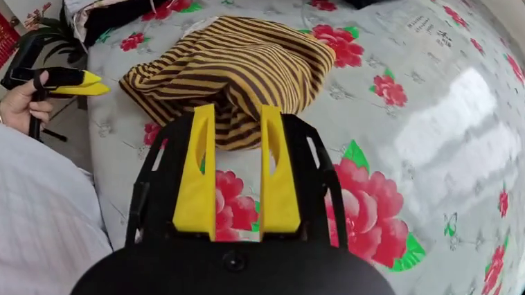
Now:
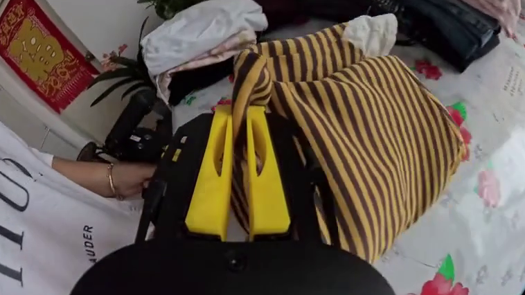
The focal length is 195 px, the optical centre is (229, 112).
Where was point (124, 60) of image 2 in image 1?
[47, 21]
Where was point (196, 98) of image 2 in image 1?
[110, 37]
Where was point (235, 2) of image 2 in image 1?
out of view
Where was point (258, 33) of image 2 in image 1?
out of view
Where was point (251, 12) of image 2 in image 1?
out of view
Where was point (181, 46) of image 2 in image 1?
out of view
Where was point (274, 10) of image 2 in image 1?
out of view
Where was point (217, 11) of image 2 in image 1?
out of view
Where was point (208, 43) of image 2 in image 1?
out of view
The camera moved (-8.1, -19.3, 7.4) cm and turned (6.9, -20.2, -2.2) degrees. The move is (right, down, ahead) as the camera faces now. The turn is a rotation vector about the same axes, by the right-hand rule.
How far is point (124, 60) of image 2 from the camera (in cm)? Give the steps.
Same point in image 1: (47, 21)
Lens distortion: too large to triangulate
Depth by eye ≈ 150.6 cm
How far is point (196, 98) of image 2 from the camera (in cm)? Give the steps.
Same point in image 1: (110, 37)
Lens distortion: too large to triangulate
Depth by eye ≈ 84.7 cm
